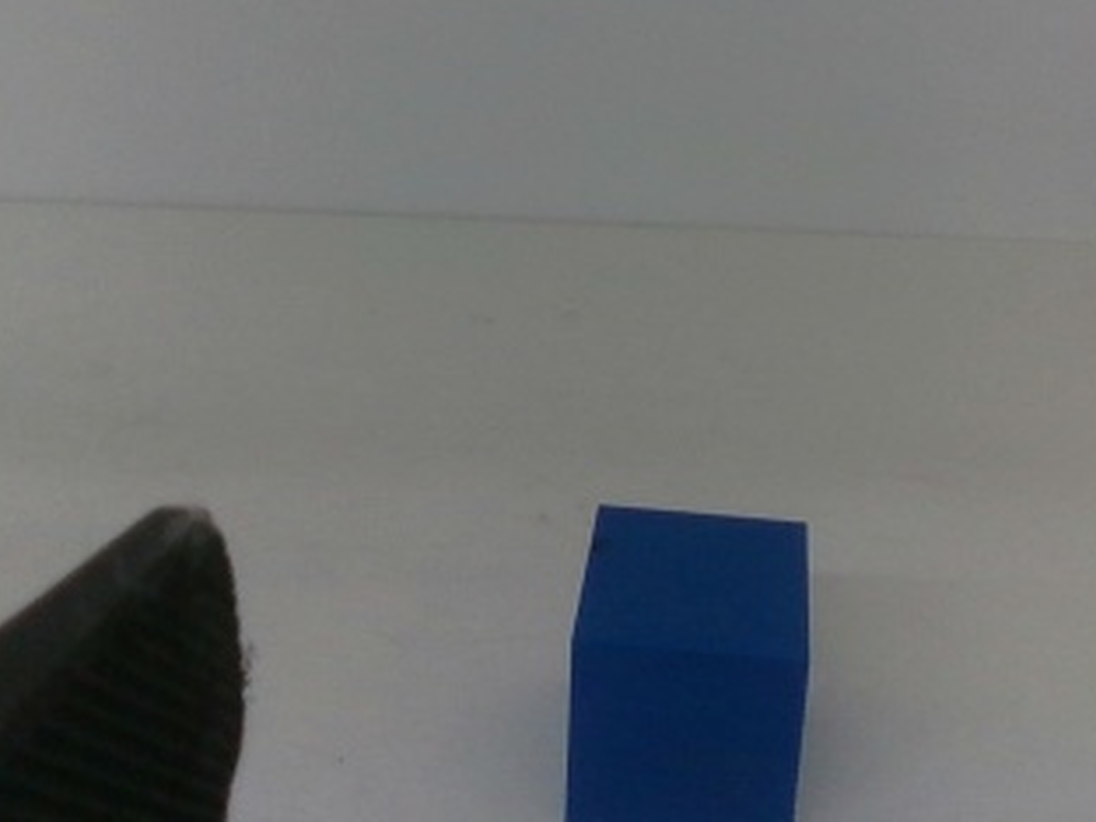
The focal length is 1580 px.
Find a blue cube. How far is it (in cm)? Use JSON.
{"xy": [695, 655], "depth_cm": 32.4}
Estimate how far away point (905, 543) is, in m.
0.458
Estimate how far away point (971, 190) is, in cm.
66.0
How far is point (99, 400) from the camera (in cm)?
51.3
